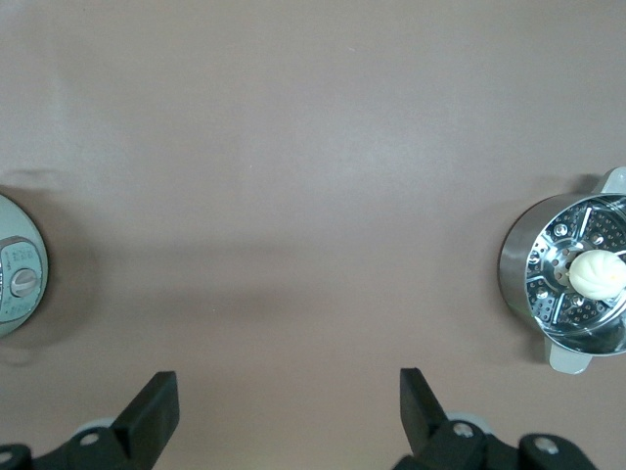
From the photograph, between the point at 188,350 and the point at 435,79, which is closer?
the point at 435,79

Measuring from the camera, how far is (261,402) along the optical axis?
636mm

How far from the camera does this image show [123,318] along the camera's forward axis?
62.0 cm

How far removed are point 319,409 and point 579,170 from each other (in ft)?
1.876

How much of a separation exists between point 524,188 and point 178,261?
0.564m

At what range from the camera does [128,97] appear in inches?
22.81

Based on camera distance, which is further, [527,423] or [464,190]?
[527,423]

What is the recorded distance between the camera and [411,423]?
0.447 ft

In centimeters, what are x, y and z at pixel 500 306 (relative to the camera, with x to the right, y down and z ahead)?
(30.3, 11.5, 61.7)

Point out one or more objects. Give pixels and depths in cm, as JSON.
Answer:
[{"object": "steamer pan", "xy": [571, 283], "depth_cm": 59.6}]

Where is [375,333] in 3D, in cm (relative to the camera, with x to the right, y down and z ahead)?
(9.8, 15.9, 62.2)

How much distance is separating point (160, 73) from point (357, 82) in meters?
0.301

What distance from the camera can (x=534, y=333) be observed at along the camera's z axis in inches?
24.51

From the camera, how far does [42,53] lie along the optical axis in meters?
0.573

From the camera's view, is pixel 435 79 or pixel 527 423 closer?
pixel 435 79

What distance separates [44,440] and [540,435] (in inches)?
31.72

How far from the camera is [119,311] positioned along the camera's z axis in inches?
24.34

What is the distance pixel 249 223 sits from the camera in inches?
23.66
